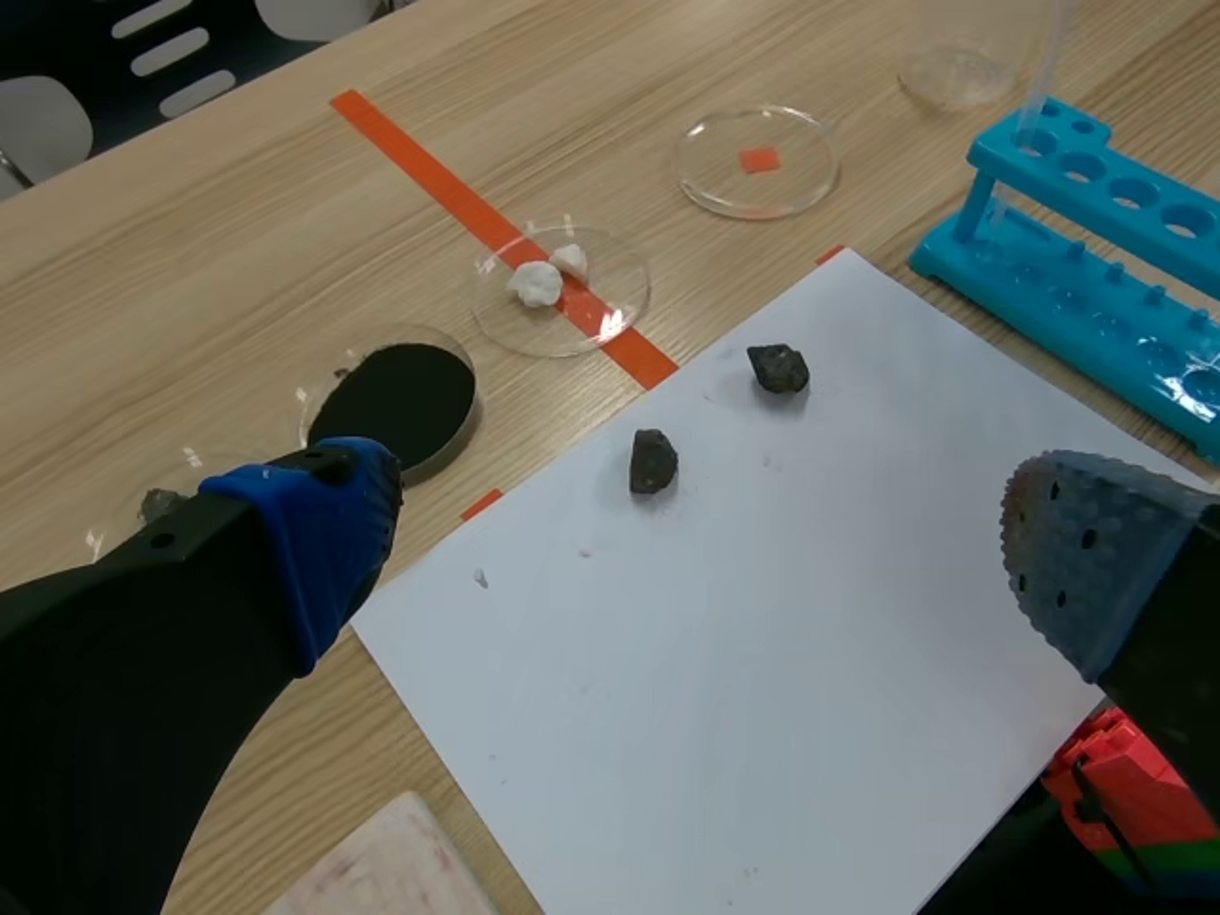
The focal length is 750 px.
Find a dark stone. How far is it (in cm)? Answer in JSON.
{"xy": [654, 458], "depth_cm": 30.9}
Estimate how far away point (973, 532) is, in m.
0.301
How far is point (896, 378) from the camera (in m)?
0.342
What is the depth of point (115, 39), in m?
0.902
